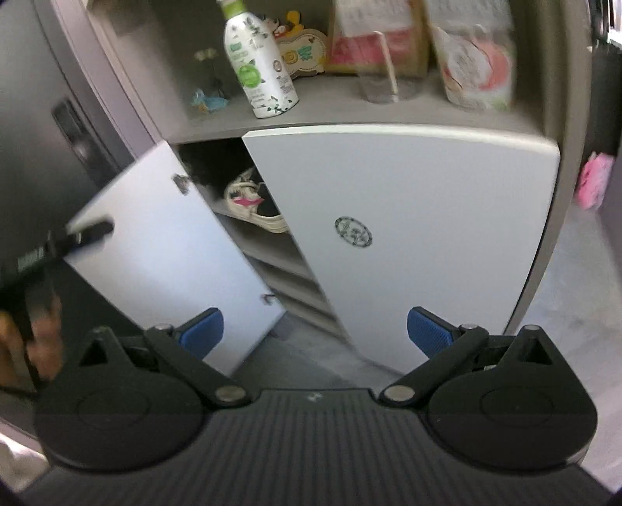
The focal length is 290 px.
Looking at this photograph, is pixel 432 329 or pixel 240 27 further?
pixel 240 27

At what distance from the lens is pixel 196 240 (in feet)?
2.599

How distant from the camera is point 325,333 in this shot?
3.669 feet

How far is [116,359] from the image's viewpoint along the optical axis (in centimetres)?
6.2

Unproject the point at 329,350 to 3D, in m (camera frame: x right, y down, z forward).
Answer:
(0.044, 0.385, 1.064)

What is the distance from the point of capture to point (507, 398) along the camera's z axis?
49 millimetres

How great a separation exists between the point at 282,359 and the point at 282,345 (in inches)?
2.57

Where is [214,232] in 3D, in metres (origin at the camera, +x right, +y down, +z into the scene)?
(-0.314, -0.056, 0.832)

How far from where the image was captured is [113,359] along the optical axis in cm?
6.2

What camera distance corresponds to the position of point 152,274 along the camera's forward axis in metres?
0.716

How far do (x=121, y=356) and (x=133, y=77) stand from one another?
75.2cm

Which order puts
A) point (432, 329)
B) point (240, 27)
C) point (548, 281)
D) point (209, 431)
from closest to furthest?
point (209, 431)
point (432, 329)
point (240, 27)
point (548, 281)

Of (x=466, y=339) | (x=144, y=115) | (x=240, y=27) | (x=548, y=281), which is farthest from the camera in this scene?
(x=548, y=281)

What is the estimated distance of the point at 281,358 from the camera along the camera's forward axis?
1106mm

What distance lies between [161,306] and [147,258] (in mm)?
163

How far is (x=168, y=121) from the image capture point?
0.616m

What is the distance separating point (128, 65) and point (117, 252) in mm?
484

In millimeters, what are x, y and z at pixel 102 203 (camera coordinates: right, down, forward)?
(-528, -115, 552)

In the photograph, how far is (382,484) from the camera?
3.6cm

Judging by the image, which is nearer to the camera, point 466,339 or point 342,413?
point 342,413

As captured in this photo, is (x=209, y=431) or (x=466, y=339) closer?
(x=209, y=431)

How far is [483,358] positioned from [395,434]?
0.049 m

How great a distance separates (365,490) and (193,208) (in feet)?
2.687
